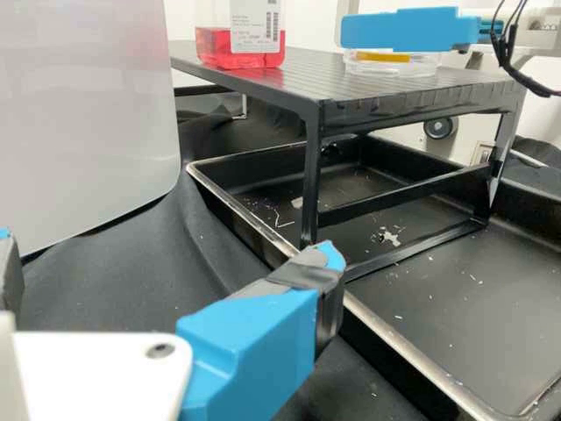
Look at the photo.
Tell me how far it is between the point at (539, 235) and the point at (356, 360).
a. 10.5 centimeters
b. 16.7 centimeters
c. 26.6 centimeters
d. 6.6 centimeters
c
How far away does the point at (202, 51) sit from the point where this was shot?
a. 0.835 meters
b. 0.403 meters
b
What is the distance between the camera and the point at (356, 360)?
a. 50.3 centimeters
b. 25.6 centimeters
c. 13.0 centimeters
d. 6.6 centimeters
b
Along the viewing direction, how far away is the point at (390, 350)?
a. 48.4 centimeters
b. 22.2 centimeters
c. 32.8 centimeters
b
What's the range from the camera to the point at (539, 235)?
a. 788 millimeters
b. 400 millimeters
b
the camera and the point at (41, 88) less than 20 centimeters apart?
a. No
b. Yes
a
